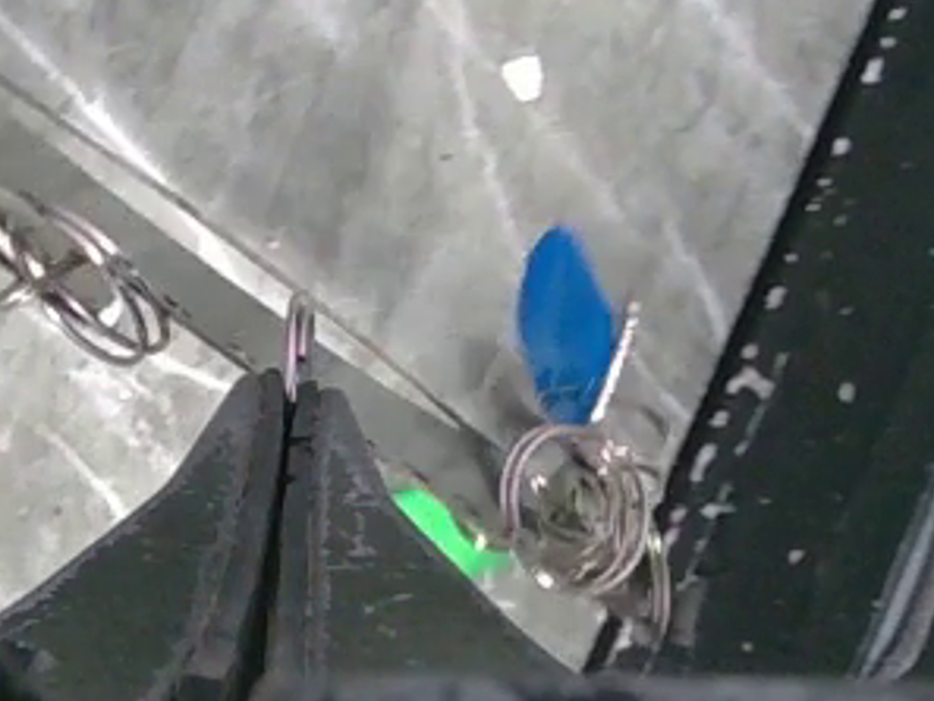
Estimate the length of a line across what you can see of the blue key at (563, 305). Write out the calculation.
Actual span ≈ 4.4 cm
Endpoints: (541, 233), (599, 416)
Span in the image = √((599 - 541)² + (416 - 233)²) = 192 px
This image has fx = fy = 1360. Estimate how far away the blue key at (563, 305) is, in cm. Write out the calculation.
Distance = focal length × actual span / span in the image = 1360 × 4.4 / 192 = 31.2 cm
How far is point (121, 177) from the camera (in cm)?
28.6
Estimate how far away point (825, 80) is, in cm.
32.8
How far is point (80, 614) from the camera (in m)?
0.084
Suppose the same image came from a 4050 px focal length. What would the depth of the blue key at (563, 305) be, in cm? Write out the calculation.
Distance = focal length × actual span / span in the image = 4050 × 4.4 / 192 = 92.8 cm
